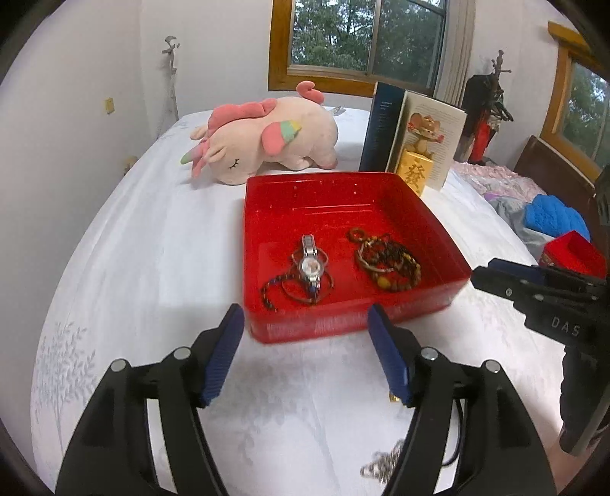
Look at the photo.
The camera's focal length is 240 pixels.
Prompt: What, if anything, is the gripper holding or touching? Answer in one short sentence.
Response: The gripper isn't holding anything.

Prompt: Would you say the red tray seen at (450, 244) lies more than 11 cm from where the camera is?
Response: yes

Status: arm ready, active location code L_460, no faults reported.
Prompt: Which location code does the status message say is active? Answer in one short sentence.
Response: The active location code is L_460.

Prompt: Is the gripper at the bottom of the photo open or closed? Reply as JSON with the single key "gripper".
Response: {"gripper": "open"}

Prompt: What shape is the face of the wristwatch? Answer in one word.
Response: Round

